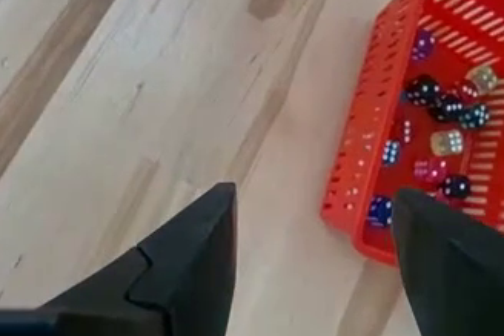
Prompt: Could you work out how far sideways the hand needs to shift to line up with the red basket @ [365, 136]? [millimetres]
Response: 36 millimetres right

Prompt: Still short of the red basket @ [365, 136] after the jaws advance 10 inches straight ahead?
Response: no

